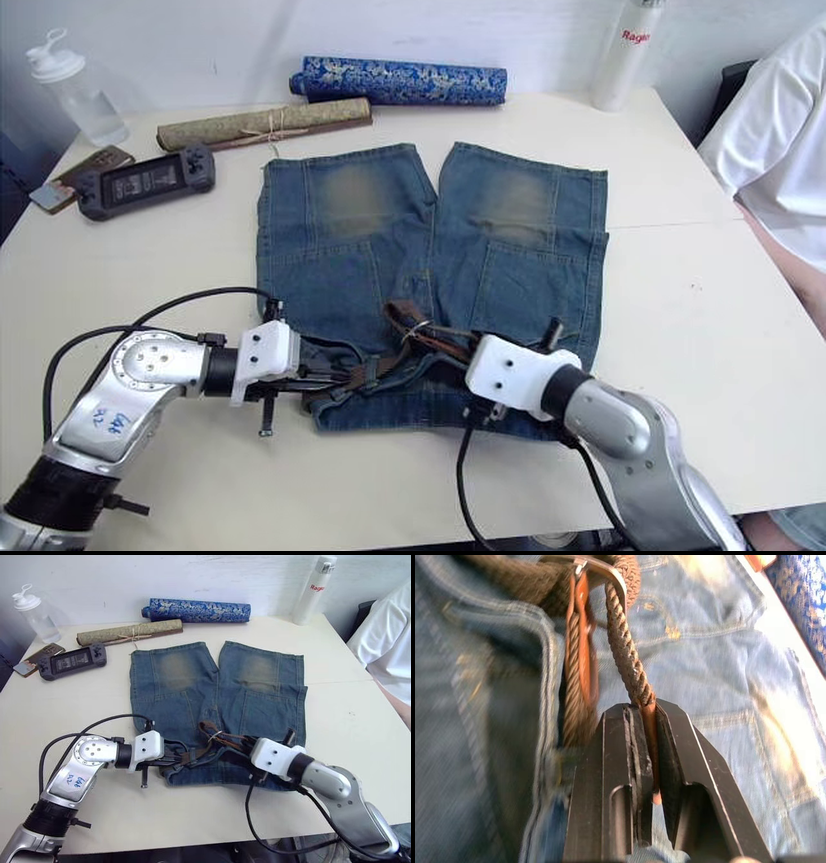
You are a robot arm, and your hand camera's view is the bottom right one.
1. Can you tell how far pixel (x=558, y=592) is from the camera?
0.120 meters
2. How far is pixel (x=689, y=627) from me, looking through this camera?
0.243 meters
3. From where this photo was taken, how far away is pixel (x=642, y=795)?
0.064 meters
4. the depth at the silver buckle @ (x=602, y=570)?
0.104 meters
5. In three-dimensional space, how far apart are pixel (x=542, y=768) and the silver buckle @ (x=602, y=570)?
0.082 meters
